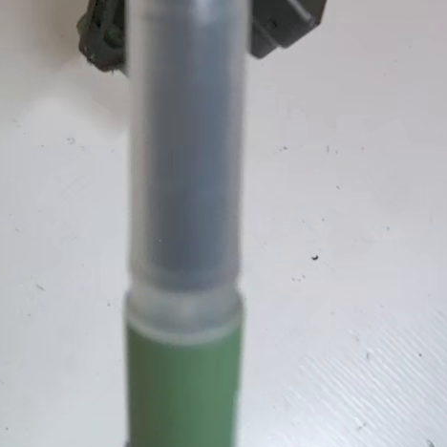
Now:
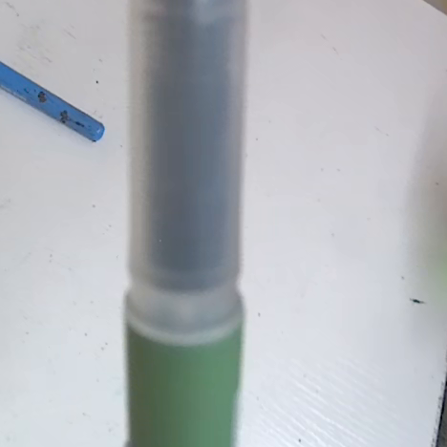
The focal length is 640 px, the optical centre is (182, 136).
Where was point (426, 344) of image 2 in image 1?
out of view
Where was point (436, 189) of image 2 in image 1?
out of view
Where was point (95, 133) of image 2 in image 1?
hidden
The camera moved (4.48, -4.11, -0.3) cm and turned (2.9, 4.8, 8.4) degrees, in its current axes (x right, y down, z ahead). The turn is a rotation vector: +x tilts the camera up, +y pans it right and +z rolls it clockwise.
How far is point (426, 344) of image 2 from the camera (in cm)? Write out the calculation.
Match in image 1: out of view, so can't triangulate
Depth by eye: about 36.7 cm
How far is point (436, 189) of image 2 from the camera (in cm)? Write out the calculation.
Match in image 1: out of view, so can't triangulate
Depth by eye: about 44.1 cm
